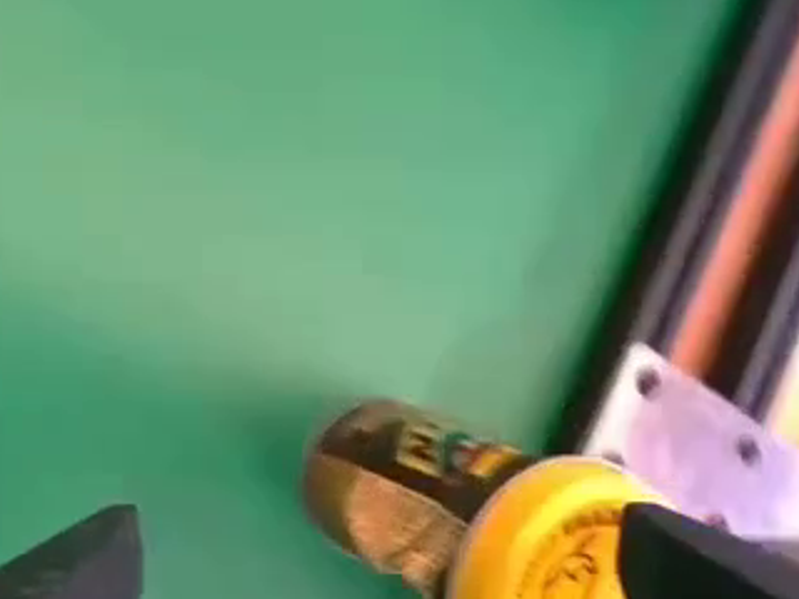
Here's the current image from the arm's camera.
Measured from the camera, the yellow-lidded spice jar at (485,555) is 16.3 cm away.
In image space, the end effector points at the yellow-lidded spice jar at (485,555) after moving down.
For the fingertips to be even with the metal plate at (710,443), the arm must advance 14.6 cm.
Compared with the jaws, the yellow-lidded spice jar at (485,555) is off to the right.
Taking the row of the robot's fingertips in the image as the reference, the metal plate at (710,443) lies above it.
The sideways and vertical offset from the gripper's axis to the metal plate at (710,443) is 11.7 cm to the right and 5.0 cm down.
